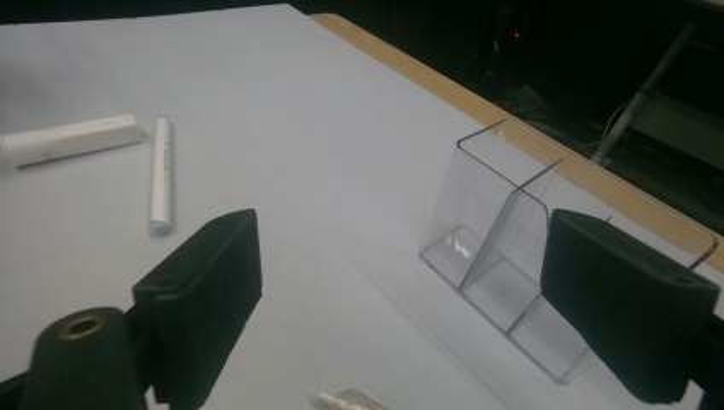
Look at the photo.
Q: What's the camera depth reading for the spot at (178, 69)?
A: 0.44 m
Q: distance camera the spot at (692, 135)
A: 1.34 m
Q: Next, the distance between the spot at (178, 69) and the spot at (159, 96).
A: 0.07 m
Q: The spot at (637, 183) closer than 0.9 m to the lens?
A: No
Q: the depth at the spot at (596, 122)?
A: 1.65 m
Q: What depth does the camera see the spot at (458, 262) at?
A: 0.25 m
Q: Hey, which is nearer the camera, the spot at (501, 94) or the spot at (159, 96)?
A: The spot at (159, 96)
